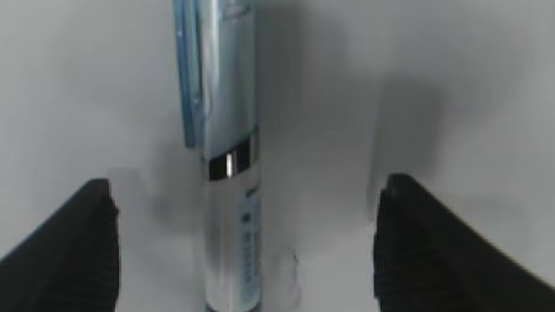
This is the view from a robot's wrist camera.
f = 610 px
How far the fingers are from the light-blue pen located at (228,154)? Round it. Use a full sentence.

Measured from the fingertips, the light-blue pen located at (228,154) is 1 cm away.

